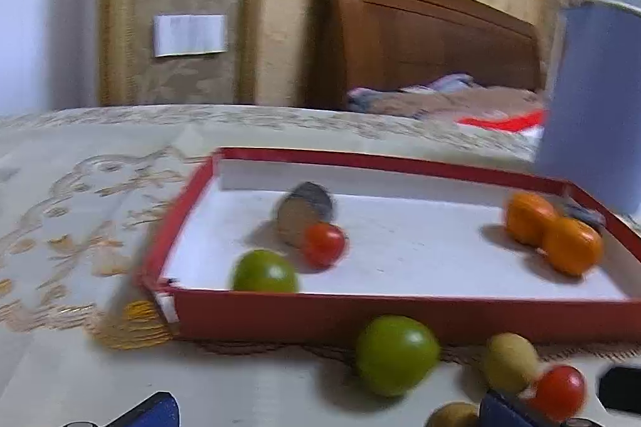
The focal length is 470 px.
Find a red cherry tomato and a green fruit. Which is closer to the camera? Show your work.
Red cherry tomato: at (325, 241), depth ~ 26.5 cm
Green fruit: at (395, 348), depth ~ 18.3 cm
Depths: 18.3 < 26.5
Answer: green fruit
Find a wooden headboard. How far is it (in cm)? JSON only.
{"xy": [384, 29], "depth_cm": 124.9}
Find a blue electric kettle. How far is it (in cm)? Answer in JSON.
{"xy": [608, 131], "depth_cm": 41.2}
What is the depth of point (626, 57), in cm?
37.2
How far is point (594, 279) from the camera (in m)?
0.299
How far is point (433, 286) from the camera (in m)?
0.269
